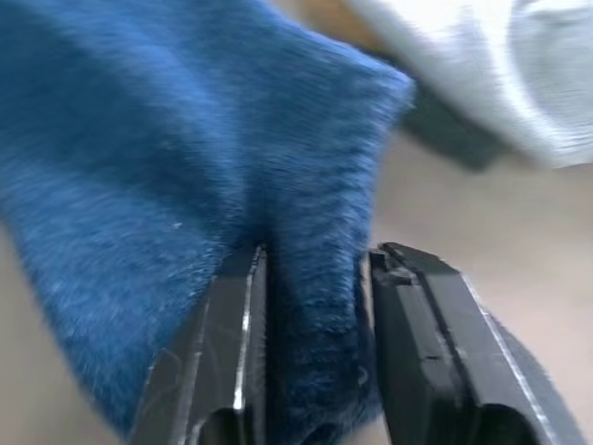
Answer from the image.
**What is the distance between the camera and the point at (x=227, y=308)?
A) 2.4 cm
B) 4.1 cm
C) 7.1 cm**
C) 7.1 cm

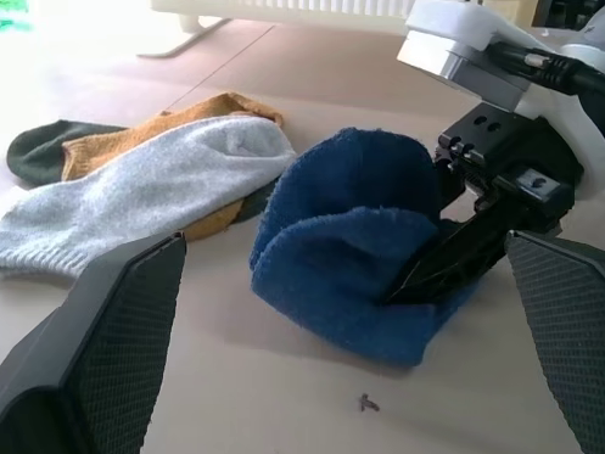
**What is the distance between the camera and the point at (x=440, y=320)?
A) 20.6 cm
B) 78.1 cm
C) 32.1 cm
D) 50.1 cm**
A) 20.6 cm

